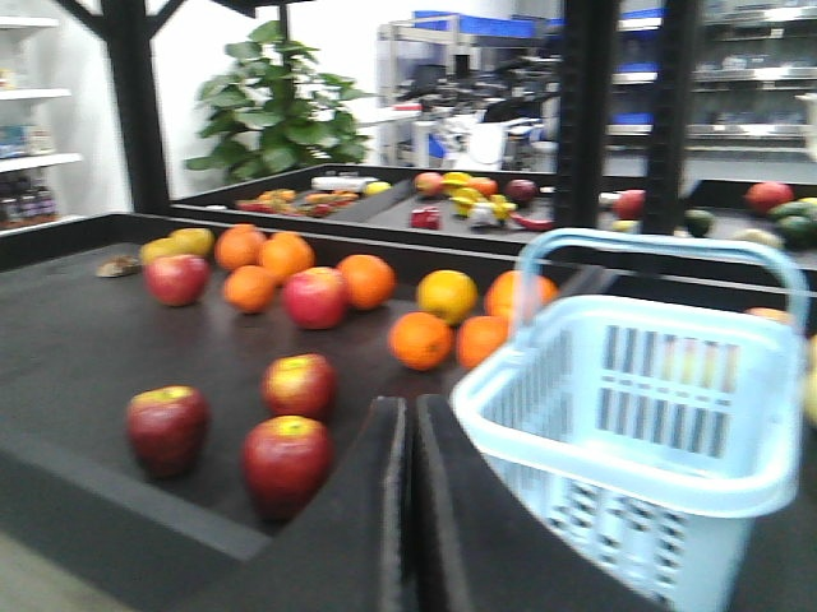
What distance lies between the basket handle at x=738, y=251 and the tips of the gripper? Tell me briefly. The gap is 34.5 cm.
